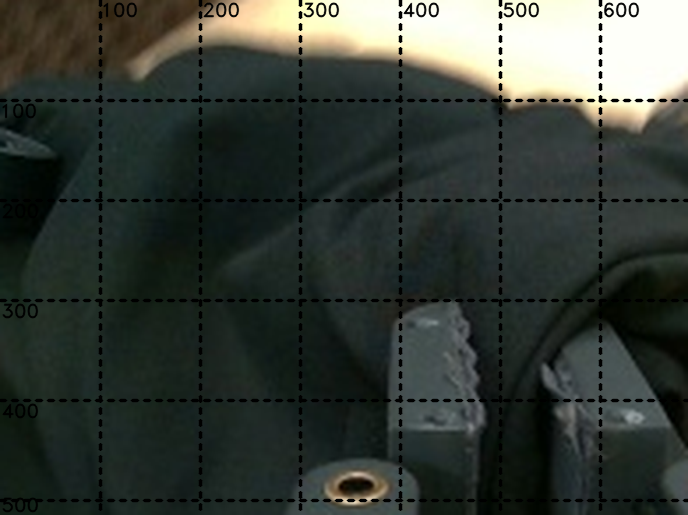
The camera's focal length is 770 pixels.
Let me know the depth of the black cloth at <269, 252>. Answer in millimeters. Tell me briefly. Roughly 152 mm.
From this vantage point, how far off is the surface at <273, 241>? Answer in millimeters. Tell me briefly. 157 mm or so.
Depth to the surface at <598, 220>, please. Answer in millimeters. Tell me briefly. Depth: 101 mm.
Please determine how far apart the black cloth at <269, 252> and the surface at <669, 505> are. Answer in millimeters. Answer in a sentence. That's roughly 101 mm.
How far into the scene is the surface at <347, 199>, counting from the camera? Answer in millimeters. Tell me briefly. Close to 145 mm.
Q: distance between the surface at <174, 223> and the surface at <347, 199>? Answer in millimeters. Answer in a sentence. It's about 43 mm.
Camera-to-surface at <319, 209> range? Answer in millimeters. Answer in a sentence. I'd say 148 mm.
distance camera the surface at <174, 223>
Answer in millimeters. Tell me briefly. 168 mm from the camera.
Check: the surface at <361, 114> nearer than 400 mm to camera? yes
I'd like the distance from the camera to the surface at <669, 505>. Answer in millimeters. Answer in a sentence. The camera is 63 mm from the surface at <669, 505>.
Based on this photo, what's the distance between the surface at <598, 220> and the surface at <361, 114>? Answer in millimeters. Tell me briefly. Straight line: 80 mm.
